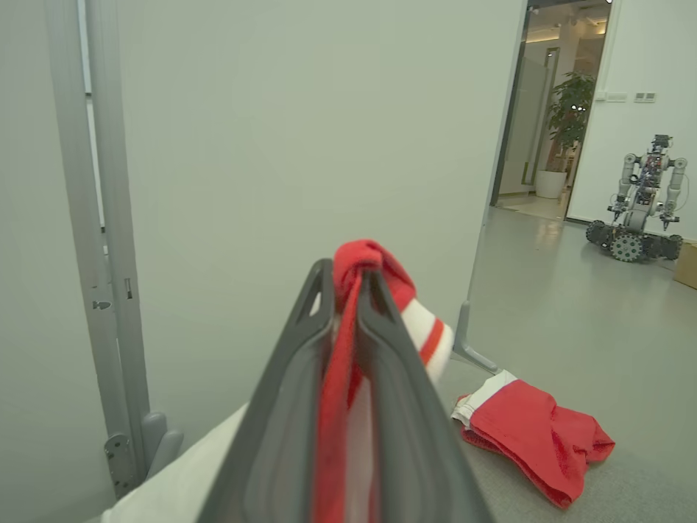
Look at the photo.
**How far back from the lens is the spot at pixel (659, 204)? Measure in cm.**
That's 270.3 cm.

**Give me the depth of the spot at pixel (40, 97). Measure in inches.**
Estimated at 12.8 in.

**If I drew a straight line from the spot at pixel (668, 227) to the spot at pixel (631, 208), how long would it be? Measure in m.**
Looks like 0.534 m.

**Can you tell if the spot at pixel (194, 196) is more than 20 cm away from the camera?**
Yes

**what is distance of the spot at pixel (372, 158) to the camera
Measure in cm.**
It's 58.6 cm away.

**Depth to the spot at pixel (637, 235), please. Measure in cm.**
The depth is 259.2 cm.

